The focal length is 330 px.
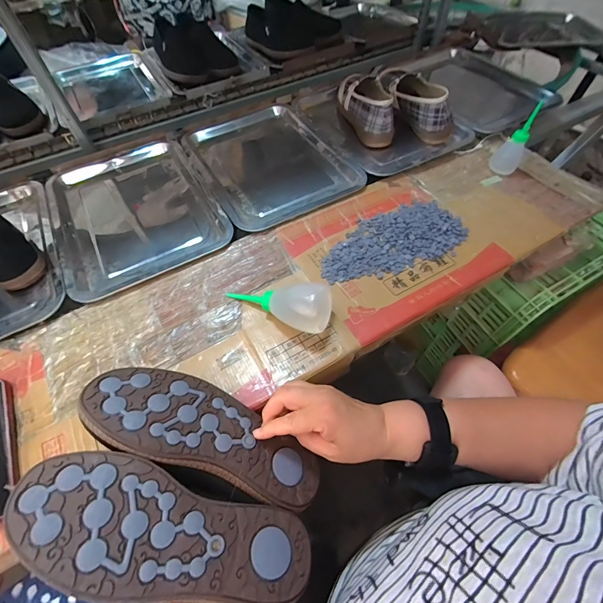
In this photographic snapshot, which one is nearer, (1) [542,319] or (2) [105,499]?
(2) [105,499]

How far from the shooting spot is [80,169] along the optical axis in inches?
26.17

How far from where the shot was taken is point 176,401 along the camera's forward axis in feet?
1.134

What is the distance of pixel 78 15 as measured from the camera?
154.8 cm

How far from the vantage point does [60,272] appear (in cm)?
50.8

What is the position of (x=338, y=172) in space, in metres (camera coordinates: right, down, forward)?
(0.074, -0.258, 0.651)

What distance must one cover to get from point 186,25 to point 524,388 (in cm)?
125.5

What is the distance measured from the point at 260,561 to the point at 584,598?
232 millimetres

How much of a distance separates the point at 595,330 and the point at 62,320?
113.3 centimetres

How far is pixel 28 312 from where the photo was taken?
47.6 centimetres

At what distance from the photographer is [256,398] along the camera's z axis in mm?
398

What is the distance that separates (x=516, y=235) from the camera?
1.826ft

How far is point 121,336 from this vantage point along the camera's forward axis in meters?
0.454

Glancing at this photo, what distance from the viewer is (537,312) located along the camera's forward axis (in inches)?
23.54

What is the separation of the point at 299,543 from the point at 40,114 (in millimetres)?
1100

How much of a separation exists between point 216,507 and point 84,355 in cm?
28.0

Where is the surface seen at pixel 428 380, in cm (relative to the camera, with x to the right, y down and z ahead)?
(41.3, 25.5, 105.5)

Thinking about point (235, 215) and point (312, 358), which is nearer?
point (312, 358)

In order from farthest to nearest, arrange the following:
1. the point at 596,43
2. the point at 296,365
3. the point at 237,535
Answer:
the point at 596,43
the point at 296,365
the point at 237,535

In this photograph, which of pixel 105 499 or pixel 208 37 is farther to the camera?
pixel 208 37

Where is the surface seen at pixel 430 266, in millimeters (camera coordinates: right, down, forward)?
(203, -56, 510)

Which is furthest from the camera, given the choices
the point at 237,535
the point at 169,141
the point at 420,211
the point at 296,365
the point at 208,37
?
the point at 208,37

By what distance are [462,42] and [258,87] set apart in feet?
2.254
